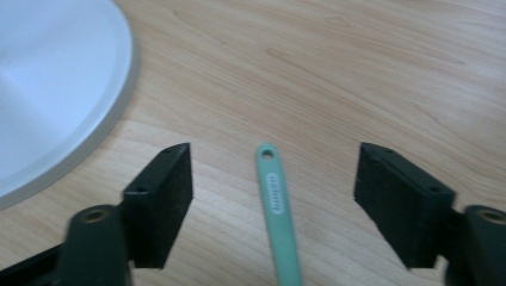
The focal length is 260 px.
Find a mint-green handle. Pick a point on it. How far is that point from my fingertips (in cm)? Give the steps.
Where the fingertips would meet: pixel (273, 157), depth ≈ 11.2 cm
Mint-green handle: pixel (271, 174), depth ≈ 15.6 cm
Ahead = object depth − fingertip depth = 15.6 − 11.2 = 4.4 cm
Right of the fingertips ≈ 0.2 cm
Down from the fingertips ≈ 1.3 cm
Total distance = √(ahead² + right² + down²) = √(4.4² + 0.2² + 1.3²) = 4.6 cm
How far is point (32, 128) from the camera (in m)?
0.166
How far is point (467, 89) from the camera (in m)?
0.190
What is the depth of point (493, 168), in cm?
16.4
